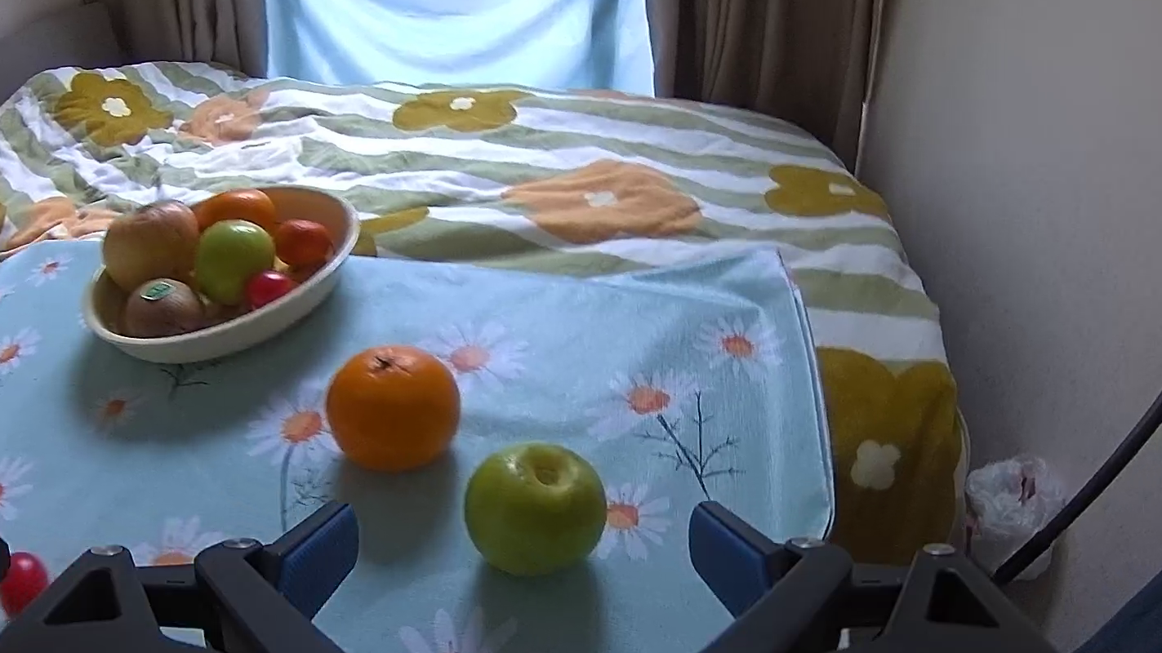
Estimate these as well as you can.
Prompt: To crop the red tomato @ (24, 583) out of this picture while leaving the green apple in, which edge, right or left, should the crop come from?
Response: Left.

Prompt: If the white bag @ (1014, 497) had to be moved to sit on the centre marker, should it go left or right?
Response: Left.

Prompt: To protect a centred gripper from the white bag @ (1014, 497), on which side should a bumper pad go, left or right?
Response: Right.

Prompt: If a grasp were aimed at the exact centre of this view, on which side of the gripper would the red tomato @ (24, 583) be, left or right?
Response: Left.

